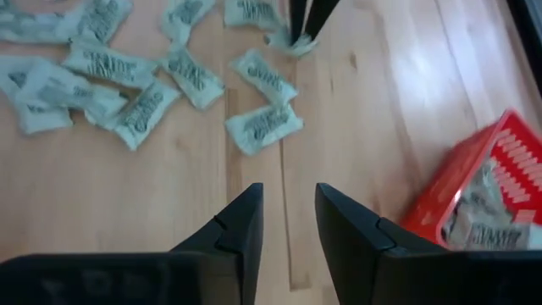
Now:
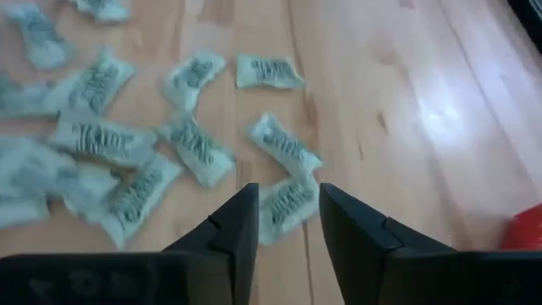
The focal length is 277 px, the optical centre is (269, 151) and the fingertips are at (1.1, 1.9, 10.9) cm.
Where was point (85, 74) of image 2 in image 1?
[89, 7]
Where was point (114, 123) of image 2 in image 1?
[119, 51]
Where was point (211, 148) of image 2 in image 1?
[203, 77]
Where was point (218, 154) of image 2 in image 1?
[210, 82]
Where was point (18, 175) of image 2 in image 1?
[43, 91]
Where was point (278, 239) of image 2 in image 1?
[259, 151]
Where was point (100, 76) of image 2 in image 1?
[102, 10]
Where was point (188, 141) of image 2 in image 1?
[183, 70]
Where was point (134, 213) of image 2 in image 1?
[141, 124]
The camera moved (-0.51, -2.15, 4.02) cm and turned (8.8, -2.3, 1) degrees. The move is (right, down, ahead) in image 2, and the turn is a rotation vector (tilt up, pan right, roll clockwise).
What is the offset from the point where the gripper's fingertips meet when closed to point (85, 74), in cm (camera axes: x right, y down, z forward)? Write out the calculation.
In image 1: (89, 7)
Lens distortion: small
Without the rotation = (89, 7) rotated by (-8.8, 2.3, -1) degrees = (113, 63)
Shift in x = 113 - 85 = 28 px
Pixels from centre = 113 - 269 = -156 px
Depth = (focal length * move right - pixels from centre * move ahead) / shift = (277 * (-0.51) - (-156) * 4.02) / 28 = (-141.27 - (-627.12)) / 28 = 485.85 / 28 = 17.4 cm
Right of the camera: about -11.7 cm
Down from the camera: about -4.9 cm
Offset = (right, down, depth) - fingertips = (-11.7, -4.9, 17.4) - (1.1, 1.9, 10.9) = (-12.8, -6.8, 6.5) cm
Is that point where the fingertips would close? no
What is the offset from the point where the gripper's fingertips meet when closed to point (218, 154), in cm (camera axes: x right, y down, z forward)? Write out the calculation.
In image 1: (210, 82)
Lens distortion: small
Without the rotation = (210, 82) rotated by (-8.8, 2.3, -1) degrees = (222, 127)
Shift in y = 127 - 154 = -27 px
Pixels from centre = 127 - 151 = -24 px
Depth = (focal length * move down - pixels from centre * move ahead) / shift = (277 * (-2.15) - (-24) * 4.02) / (-27) = (-595.55 - (-96.48)) / (-27) = -499.07 / (-27) = 18.5 cm
Right of the camera = (x - centre x) * depth / focal length = (218 - 269) * 18.5 / 277 = -3.4 cm
Down from the camera = (y - centre y) * depth / focal length = (154 - 151) * 18.5 / 277 = 0.2 cm
Offset = (right, down, depth) - fingertips = (-3.4, 0.2, 18.5) - (1.1, 1.9, 10.9) = (-4.5, -1.7, 7.6) cm
Is that point where the fingertips would close? no
